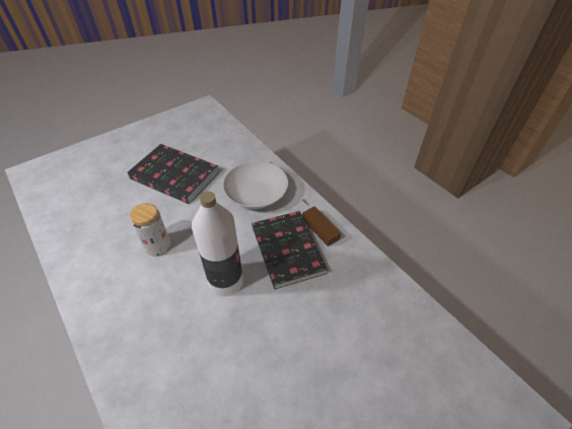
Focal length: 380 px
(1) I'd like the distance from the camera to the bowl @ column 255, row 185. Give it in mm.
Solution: 1192 mm.
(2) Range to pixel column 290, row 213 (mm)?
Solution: 1093 mm.
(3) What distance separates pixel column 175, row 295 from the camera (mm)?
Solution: 948 mm.
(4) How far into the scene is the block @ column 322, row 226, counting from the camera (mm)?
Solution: 1051 mm.
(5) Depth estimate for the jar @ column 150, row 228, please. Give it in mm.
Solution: 938 mm.
